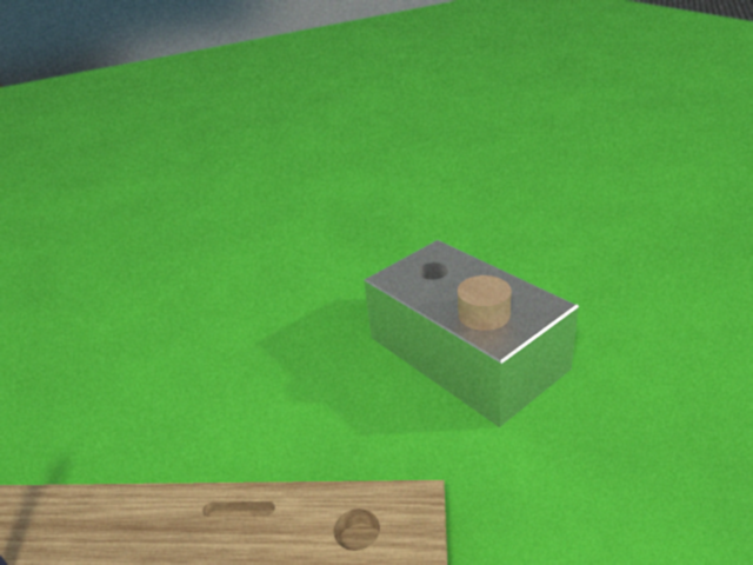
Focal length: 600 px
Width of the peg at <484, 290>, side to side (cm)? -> 2
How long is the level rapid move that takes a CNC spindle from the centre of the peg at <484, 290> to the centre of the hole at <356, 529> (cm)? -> 9
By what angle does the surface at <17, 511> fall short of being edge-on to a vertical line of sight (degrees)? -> 90
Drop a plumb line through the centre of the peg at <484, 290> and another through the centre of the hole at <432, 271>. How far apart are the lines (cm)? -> 4
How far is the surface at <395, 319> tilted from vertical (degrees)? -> 0
